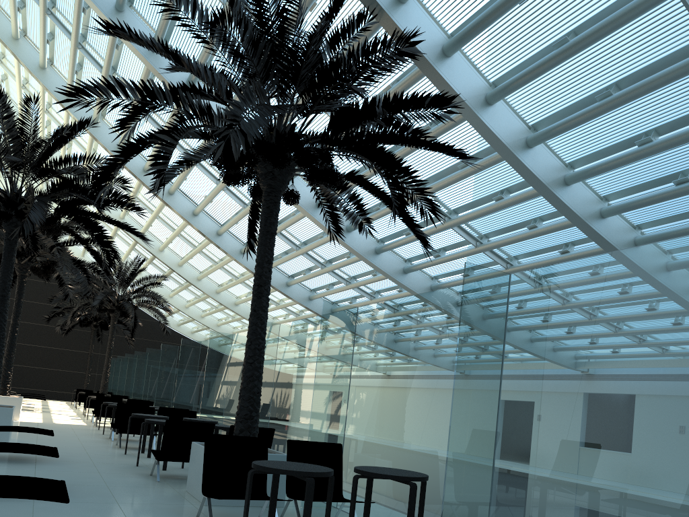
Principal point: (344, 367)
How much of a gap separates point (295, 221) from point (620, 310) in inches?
486

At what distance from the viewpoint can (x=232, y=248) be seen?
1948cm

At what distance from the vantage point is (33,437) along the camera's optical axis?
12.4 metres

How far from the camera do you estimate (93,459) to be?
9849 mm

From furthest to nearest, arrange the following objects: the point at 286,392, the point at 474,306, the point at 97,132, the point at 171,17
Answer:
the point at 97,132 > the point at 286,392 > the point at 171,17 > the point at 474,306

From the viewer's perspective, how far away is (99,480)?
7808 mm

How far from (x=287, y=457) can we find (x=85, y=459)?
16.0 ft

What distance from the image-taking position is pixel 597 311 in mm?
4367

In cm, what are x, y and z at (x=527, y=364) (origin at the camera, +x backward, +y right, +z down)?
(-492, 154, -3)

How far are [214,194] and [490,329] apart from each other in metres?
13.5

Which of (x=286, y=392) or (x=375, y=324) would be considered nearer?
(x=375, y=324)

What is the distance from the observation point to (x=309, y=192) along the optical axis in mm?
14128

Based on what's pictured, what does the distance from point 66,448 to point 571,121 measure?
10.2 metres

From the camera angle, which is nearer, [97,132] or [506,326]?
[506,326]

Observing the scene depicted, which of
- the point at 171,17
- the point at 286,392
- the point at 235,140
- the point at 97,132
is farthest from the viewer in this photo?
the point at 97,132

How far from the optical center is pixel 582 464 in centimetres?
431

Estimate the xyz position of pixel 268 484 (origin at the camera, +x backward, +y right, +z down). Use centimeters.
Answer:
(-716, -93, 142)

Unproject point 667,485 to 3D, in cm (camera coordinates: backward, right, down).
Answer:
(-372, 205, 75)

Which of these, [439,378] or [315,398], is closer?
[439,378]

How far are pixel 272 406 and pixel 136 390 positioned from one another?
1430 cm

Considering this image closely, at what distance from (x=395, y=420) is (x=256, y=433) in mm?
2001

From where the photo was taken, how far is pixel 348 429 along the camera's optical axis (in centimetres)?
758

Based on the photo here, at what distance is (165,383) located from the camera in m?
17.7
